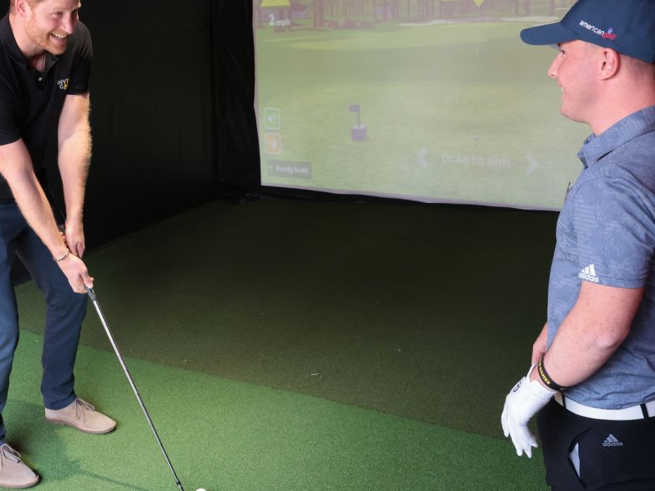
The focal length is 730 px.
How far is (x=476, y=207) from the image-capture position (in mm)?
5303

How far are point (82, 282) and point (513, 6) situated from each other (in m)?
3.86

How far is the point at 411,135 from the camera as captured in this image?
5374 millimetres

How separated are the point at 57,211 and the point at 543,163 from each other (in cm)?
372

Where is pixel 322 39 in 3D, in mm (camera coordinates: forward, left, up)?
(5465, 35, 1563)

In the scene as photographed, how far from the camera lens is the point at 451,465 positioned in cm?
227

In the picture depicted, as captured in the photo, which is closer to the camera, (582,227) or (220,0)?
(582,227)

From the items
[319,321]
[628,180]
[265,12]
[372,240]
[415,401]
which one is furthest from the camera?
[265,12]

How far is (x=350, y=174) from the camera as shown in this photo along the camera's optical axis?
560 cm

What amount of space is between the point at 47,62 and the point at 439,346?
193cm

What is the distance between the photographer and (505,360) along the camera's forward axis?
2999 millimetres

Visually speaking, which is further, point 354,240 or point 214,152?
point 214,152

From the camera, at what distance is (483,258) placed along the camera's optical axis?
4.29 m

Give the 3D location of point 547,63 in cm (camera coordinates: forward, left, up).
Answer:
(487, -146, 121)

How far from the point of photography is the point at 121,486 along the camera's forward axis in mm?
2163

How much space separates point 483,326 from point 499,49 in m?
2.45

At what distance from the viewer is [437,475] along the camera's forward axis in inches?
87.5

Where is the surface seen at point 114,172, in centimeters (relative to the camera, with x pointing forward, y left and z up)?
(456, 136, 47)

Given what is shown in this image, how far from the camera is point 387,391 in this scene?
2.74m

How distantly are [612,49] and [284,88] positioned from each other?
467cm

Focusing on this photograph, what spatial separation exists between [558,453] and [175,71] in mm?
4388

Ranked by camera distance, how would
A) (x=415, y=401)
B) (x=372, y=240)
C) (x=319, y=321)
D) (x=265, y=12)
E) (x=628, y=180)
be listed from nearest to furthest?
1. (x=628, y=180)
2. (x=415, y=401)
3. (x=319, y=321)
4. (x=372, y=240)
5. (x=265, y=12)
